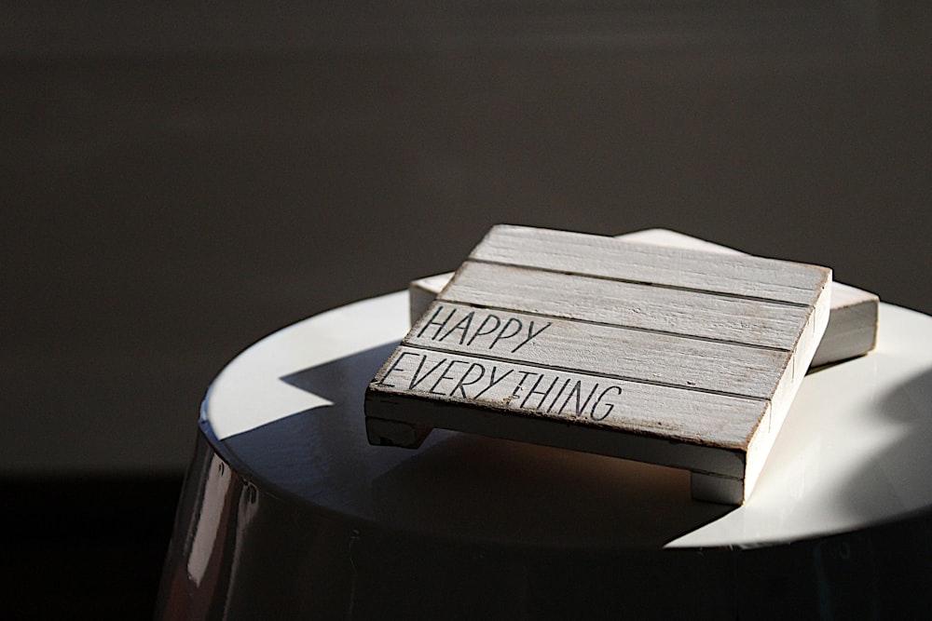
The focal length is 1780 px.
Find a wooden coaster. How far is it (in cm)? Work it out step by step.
Position in the image: (837, 332)
Edge pixels: (412, 280), (874, 317)
Size in the image = sqrt((874 - 412)^2 + (317 - 280)^2) = 463 px
Real size: about 13.1 cm
Distance = focal length * real size / size in the image = 1780 * 13.1 / 463 = 50.4 cm
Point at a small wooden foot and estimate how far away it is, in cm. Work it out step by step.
Position in the image: (395, 433)
Edge pixels: (365, 429), (426, 437)
Size in the image = sqrt((426 - 365)^2 + (437 - 429)^2) = 62 px
Real size: about 1.5 cm
Distance = focal length * real size / size in the image = 1780 * 1.5 / 62 = 43.1 cm
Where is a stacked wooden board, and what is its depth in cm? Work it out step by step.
Position in the image: (611, 352)
Edge pixels: (388, 359), (813, 352)
Size in the image = sqrt((813 - 388)^2 + (359 - 352)^2) = 425 px
Real size: about 10.5 cm
Distance = focal length * real size / size in the image = 1780 * 10.5 / 425 = 44.0 cm
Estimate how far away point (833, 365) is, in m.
0.504
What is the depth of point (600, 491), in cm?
42.7
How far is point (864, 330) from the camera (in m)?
0.504
